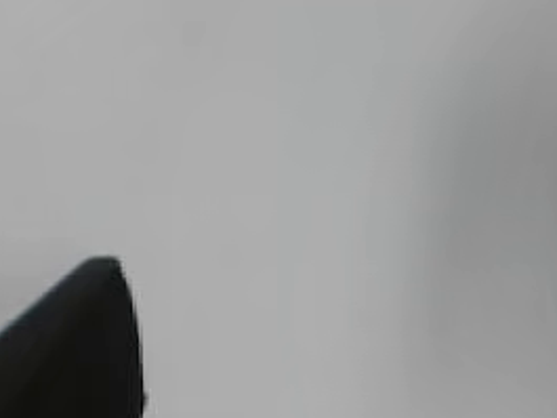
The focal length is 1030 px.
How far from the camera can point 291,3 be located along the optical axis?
0.312 m

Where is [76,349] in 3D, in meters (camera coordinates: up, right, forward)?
(-0.013, -0.019, 0.103)

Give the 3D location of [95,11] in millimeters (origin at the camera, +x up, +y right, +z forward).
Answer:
(59, -54, 316)

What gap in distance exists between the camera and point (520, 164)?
0.321 meters

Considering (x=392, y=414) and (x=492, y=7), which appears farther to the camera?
(x=392, y=414)

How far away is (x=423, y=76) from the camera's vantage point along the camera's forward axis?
316mm

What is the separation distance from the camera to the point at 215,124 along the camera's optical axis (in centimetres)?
32.3

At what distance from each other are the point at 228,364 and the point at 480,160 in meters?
0.104

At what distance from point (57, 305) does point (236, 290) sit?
227 mm

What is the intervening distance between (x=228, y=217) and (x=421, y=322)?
7.1 centimetres

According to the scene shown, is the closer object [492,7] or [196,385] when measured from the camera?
[492,7]

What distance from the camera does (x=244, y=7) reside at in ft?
1.027

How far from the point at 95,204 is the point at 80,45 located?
0.162ft

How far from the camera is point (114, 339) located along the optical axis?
115 mm

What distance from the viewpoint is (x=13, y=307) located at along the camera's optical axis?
1.117ft

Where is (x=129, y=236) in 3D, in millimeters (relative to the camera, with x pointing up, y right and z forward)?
(-8, -46, 333)

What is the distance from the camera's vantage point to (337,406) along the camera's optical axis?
1.129 ft

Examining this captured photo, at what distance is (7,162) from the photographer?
0.329 metres

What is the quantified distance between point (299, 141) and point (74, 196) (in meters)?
0.071

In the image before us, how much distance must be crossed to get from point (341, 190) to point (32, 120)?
0.096 m
